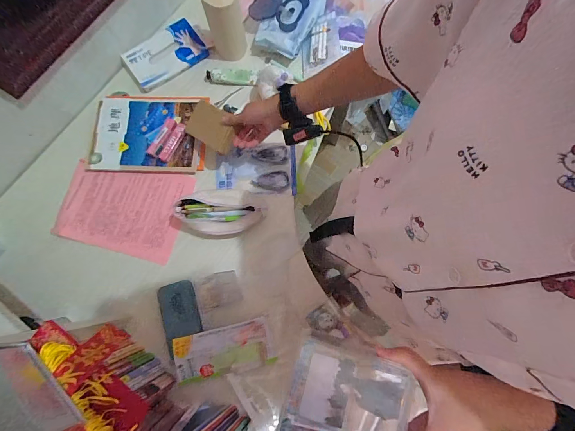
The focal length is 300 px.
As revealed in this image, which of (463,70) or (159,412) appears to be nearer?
(463,70)

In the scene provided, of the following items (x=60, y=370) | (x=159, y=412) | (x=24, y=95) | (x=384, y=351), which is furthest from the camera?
(x=24, y=95)

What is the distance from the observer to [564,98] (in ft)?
0.511

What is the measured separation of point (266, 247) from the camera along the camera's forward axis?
0.662m

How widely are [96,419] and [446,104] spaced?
0.474 m

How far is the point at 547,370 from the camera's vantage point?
0.662ft

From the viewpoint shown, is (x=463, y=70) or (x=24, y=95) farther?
(x=24, y=95)

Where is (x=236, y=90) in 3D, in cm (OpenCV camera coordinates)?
(-12.6, -31.1, 74.9)

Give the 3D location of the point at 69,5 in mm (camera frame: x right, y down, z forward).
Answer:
(-430, -413, 590)

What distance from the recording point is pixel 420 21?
272mm

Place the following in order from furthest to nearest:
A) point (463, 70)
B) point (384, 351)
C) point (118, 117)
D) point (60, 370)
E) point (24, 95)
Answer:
point (118, 117) > point (24, 95) > point (60, 370) > point (384, 351) > point (463, 70)

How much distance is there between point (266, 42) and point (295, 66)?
0.090 meters

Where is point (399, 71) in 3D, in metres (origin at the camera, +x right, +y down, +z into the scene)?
(0.122, -0.156, 0.325)

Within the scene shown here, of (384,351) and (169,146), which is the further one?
(169,146)

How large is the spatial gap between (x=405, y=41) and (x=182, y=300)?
57.7 cm

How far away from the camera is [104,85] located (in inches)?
28.49

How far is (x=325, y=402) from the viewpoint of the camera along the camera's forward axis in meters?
0.266

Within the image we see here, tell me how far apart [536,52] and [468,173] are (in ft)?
0.239

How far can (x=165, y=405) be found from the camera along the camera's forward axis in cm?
55.0

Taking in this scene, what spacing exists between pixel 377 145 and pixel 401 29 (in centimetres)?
125.4

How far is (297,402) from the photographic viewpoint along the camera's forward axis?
26.6 centimetres

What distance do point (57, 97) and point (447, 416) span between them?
0.881m

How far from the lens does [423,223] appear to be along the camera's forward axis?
0.248 meters
